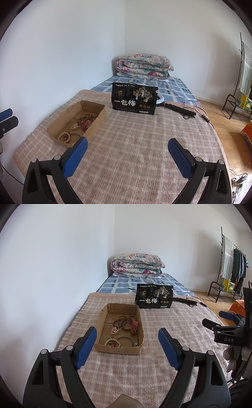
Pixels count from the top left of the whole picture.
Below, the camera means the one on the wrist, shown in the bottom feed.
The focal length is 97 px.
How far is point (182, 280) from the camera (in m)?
1.760
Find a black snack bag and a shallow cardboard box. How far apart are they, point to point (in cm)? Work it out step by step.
Black snack bag: pixel (154, 298), depth ≈ 56.8 cm
Shallow cardboard box: pixel (101, 320), depth ≈ 41.5 cm
Difference in the image plane ≈ 30.0 cm
Depth difference = 56.8 - 41.5 = 15.3 cm
Straight-line distance = √(difference in the image plane² + depth difference²) = √(30.0² + 15.3²) = 33.7 cm
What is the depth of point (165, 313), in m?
0.543
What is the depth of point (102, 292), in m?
0.811
